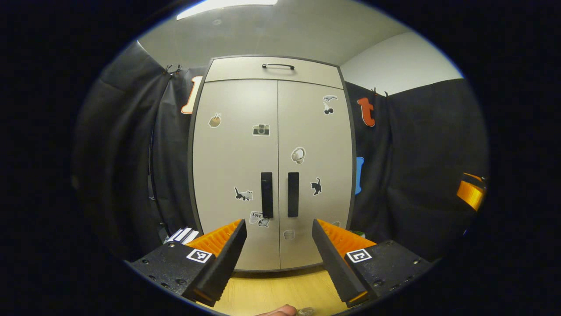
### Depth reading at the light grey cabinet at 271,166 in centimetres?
~38.2 cm.

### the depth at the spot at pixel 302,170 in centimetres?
~39.7 cm.

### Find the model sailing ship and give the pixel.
Not in frame.

